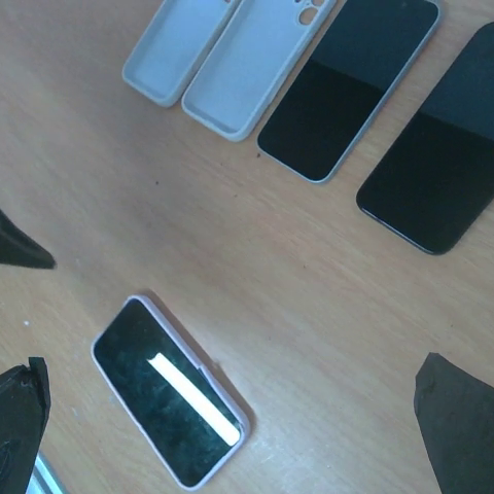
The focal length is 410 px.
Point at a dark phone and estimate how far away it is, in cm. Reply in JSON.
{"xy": [138, 355], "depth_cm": 34.1}
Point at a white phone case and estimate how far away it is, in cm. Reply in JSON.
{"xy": [172, 48], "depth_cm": 38.2}
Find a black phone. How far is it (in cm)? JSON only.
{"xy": [490, 110], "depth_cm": 25.1}
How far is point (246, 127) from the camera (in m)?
0.323
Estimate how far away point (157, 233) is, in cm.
36.1
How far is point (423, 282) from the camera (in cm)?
26.0
